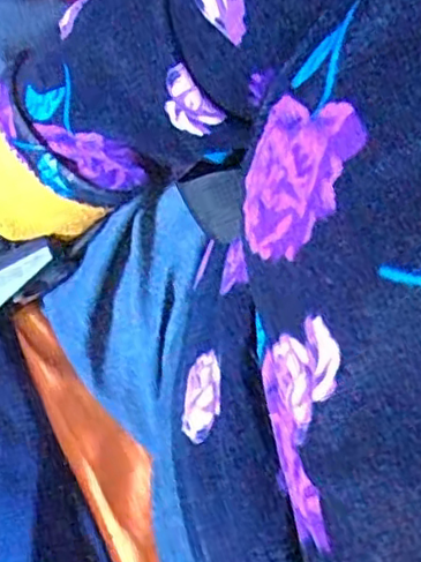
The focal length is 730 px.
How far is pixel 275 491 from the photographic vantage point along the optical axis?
0.860ft

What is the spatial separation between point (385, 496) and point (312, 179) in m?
0.085

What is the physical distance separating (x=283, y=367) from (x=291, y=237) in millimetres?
41

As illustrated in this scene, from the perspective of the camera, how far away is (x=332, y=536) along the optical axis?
0.681 ft

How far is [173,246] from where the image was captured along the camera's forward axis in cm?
40.4

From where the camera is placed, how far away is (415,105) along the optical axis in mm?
187

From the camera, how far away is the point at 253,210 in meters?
0.241

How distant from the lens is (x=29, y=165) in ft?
1.173

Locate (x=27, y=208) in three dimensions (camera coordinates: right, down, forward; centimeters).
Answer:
(-10.2, -4.1, 39.3)

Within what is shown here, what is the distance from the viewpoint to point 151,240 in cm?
41.4

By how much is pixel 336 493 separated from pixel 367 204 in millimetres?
77

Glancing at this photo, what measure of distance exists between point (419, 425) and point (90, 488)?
26.7 cm

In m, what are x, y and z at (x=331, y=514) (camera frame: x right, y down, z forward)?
(0.031, 0.062, 0.207)

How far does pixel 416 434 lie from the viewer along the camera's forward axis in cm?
18.4

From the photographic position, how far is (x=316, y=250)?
0.676 feet

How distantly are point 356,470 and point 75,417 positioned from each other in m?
0.263

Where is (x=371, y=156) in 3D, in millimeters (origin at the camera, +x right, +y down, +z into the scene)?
(41, -33, 195)
